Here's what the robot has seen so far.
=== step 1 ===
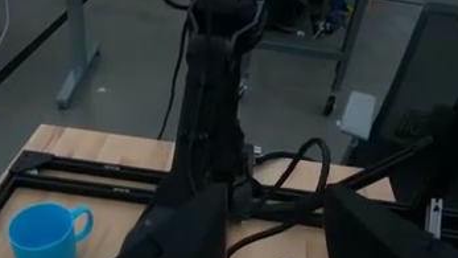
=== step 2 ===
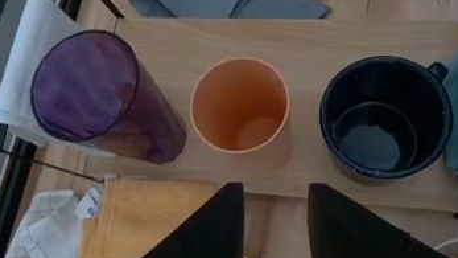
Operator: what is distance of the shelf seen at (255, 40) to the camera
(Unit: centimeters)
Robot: 48 centimetres
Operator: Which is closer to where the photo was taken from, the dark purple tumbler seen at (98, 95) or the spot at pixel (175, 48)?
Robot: the dark purple tumbler seen at (98, 95)
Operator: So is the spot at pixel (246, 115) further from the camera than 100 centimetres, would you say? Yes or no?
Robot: no
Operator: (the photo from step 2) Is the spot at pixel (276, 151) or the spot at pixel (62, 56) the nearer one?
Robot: the spot at pixel (62, 56)
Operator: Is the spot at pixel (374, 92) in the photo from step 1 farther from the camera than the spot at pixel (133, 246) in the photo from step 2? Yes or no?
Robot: yes
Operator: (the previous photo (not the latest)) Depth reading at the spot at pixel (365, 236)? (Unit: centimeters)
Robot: 8 centimetres
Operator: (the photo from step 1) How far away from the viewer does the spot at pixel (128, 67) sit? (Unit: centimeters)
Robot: 304 centimetres
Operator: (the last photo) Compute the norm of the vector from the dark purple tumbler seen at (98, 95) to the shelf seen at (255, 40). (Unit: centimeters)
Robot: 19 centimetres
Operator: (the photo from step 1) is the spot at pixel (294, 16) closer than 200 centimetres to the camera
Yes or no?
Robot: no
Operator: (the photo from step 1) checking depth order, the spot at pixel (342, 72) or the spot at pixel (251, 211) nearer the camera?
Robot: the spot at pixel (251, 211)
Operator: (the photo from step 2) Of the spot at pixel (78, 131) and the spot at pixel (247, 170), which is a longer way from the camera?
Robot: the spot at pixel (247, 170)
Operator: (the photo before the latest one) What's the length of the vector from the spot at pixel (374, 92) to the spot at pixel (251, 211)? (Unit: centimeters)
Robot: 260 centimetres
